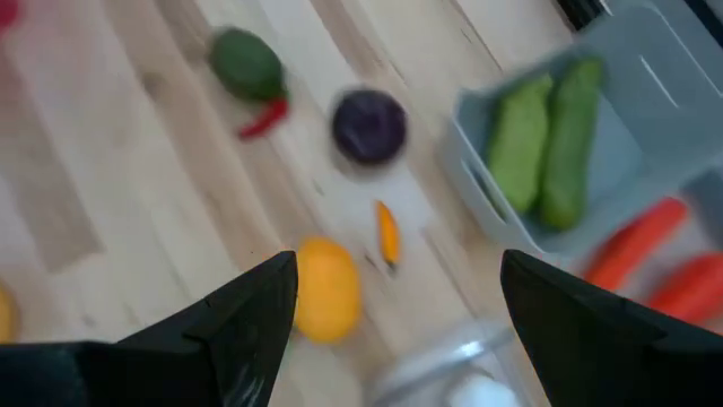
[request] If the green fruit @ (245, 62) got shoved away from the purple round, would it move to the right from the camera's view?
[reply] no
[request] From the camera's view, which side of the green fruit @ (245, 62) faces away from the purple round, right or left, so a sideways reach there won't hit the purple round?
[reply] left
